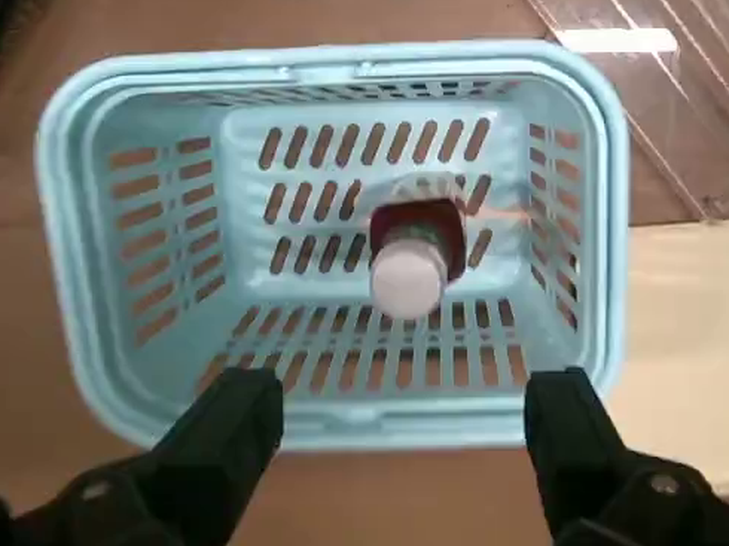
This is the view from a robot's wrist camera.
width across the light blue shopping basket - 32 centimetres.
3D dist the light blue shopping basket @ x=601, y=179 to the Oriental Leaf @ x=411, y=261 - 11 centimetres.
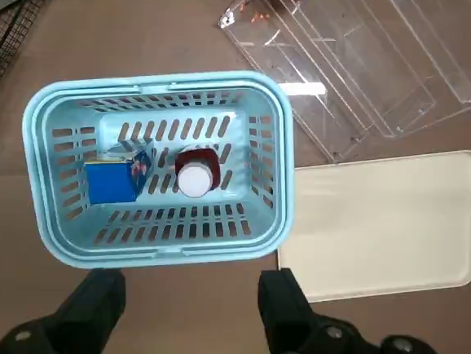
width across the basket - 32 centimetres.
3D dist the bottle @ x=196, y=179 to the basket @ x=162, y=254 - 12 centimetres.
